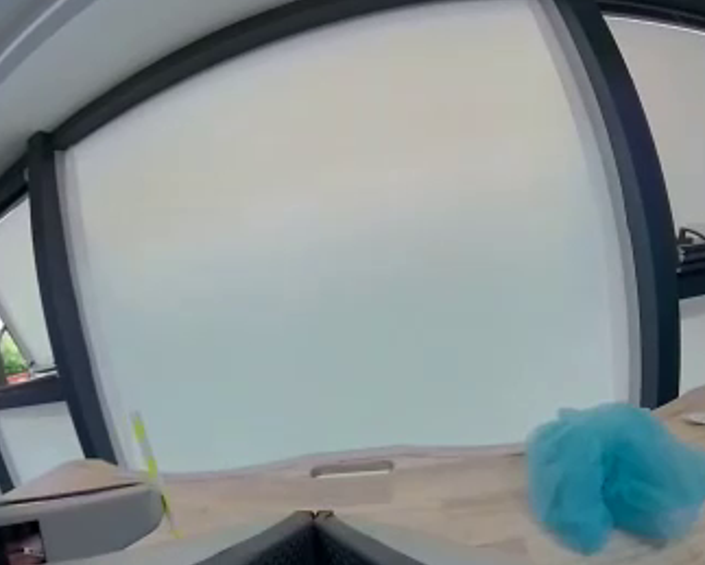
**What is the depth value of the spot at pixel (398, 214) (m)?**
0.767

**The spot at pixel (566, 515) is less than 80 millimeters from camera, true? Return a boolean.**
false

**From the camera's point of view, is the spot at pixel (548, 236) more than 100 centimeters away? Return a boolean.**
false

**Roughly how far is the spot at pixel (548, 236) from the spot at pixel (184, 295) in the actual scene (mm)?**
923

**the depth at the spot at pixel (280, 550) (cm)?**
7.3

